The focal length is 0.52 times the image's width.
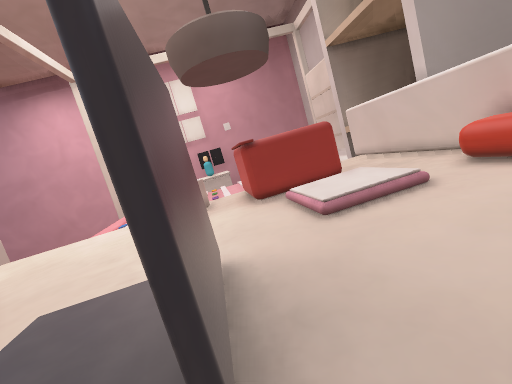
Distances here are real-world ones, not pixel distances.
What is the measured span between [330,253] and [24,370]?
0.962 feet

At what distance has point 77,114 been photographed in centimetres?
405.3

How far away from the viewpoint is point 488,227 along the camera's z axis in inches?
10.29

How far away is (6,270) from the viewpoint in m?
0.783

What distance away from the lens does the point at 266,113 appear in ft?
14.784

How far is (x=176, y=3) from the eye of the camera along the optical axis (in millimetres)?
3100

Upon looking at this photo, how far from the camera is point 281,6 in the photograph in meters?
3.856

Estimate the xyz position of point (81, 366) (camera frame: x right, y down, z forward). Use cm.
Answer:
(-13.3, 13.3, 21.0)

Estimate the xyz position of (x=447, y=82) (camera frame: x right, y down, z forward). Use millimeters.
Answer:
(434, -248, 625)

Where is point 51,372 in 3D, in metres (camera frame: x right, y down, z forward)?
(-0.158, 0.140, 0.213)

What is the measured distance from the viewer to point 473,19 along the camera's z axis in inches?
28.95

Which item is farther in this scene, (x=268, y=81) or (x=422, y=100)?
(x=268, y=81)

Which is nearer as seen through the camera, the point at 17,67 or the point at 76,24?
the point at 76,24

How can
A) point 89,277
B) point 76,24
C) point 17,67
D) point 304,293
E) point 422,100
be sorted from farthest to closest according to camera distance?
point 17,67
point 422,100
point 89,277
point 304,293
point 76,24

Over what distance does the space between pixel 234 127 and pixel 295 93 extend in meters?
1.162

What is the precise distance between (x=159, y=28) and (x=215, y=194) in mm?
2555

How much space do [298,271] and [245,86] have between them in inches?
176.89

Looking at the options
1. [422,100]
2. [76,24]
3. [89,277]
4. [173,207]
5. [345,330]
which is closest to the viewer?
[76,24]

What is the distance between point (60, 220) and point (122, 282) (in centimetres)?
466.7

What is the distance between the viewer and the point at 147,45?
3866 millimetres

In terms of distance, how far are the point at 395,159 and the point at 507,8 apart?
0.504 metres

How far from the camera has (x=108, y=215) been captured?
426.5cm

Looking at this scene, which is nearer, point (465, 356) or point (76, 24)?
point (76, 24)
